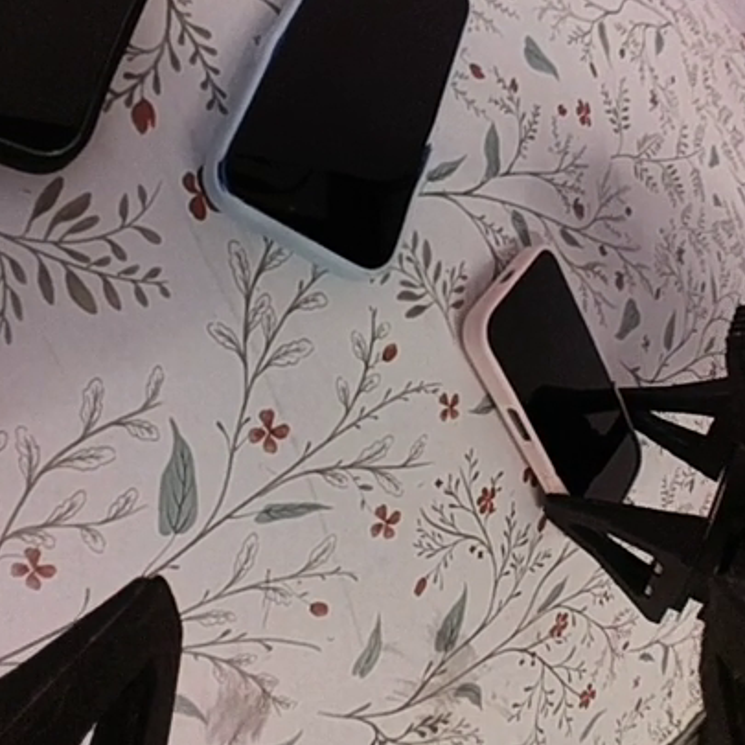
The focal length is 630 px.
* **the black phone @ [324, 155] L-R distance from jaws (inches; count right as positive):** -1.5
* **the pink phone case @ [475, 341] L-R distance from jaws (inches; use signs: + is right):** 0.6
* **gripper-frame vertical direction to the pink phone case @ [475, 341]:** down
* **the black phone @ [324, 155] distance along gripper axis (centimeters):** 14.1
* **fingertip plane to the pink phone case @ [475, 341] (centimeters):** 16.4
